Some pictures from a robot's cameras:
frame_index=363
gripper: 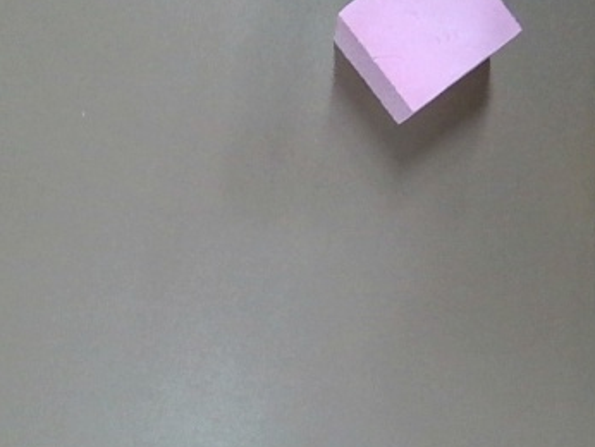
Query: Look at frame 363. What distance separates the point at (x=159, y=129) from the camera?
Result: About 15.0in
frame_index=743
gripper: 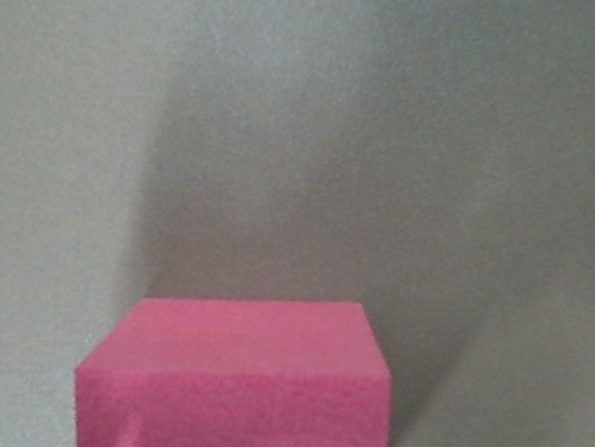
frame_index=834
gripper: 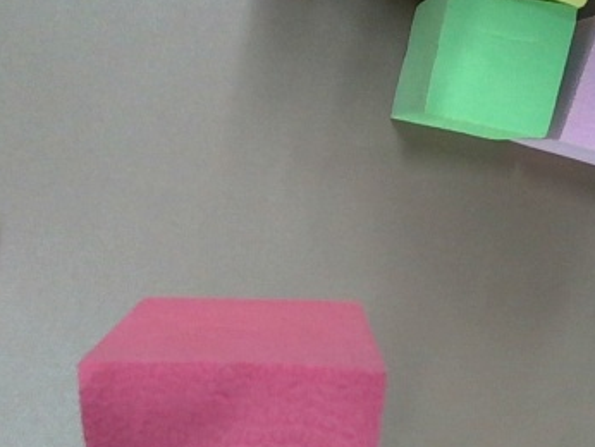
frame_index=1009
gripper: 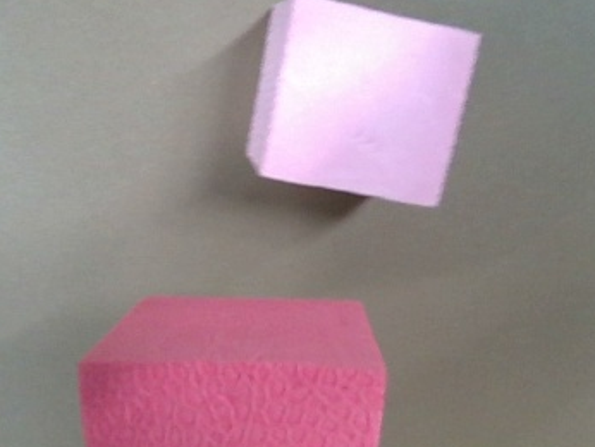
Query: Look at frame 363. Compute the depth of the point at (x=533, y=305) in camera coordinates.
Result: About 15.0in
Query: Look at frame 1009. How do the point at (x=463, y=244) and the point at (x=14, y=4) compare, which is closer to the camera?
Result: The point at (x=14, y=4)
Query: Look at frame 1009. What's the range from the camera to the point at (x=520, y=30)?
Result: About 11.3in
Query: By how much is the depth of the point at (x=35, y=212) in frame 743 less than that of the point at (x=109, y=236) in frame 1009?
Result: 3.9in
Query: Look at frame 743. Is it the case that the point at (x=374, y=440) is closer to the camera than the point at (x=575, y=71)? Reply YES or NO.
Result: YES
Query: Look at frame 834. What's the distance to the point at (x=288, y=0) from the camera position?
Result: About 13.8in
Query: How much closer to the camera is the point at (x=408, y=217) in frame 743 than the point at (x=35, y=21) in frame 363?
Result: 8.0in
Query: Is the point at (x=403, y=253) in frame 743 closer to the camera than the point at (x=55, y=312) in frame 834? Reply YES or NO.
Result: YES
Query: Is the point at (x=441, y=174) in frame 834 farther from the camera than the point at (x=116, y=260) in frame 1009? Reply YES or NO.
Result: YES
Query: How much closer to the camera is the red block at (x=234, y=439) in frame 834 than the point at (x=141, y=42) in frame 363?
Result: 9.9in
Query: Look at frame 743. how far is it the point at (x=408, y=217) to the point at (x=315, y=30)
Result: About 2.1in
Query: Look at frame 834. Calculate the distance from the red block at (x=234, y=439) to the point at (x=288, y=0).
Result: About 10.7in
